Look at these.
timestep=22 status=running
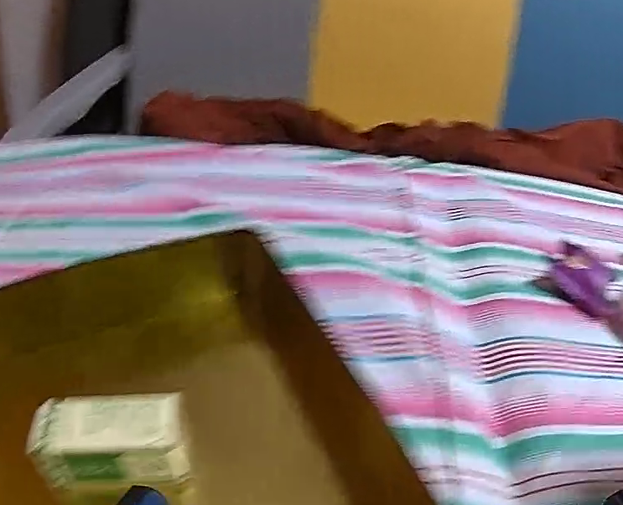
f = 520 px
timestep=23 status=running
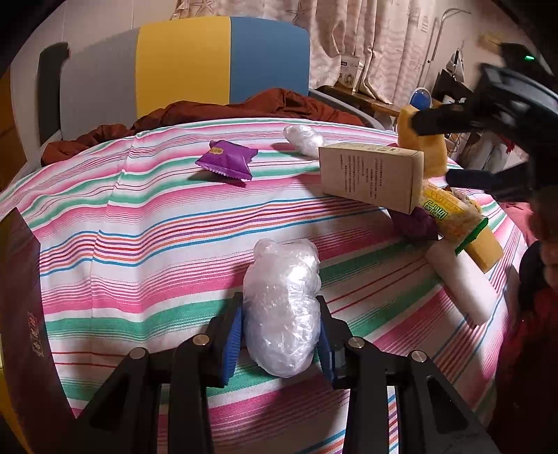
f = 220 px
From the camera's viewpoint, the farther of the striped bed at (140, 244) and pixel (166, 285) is the striped bed at (140, 244).
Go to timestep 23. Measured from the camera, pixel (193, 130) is 29 cm away.
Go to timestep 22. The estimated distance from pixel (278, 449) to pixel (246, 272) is 12 cm.
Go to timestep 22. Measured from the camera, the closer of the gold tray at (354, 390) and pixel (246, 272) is the gold tray at (354, 390).
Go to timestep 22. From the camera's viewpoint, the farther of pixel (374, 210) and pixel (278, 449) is pixel (374, 210).
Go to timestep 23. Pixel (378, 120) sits 90 cm from the camera.
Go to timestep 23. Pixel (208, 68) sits 58 cm from the camera.
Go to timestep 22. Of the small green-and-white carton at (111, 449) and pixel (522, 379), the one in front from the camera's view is the small green-and-white carton at (111, 449).
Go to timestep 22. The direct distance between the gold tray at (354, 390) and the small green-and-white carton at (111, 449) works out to 11 cm.
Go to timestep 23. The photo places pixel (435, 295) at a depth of 15 cm.
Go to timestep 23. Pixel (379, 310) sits 13 cm from the camera.
